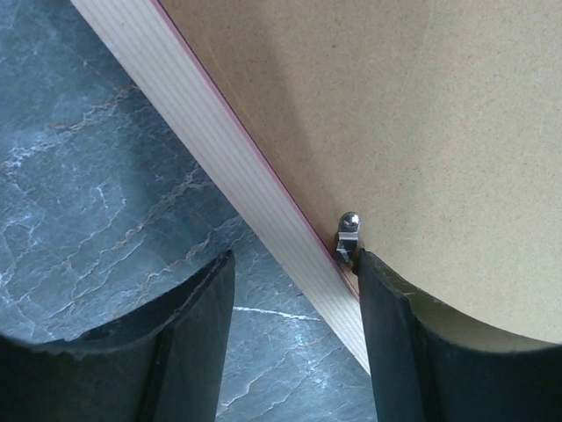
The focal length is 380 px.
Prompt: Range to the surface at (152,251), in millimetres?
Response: About 147 millimetres

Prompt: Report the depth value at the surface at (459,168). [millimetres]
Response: About 136 millimetres

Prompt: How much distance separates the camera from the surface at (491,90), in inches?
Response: About 5 inches

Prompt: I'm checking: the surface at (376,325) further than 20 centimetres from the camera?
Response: No

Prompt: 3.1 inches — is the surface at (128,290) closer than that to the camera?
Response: No

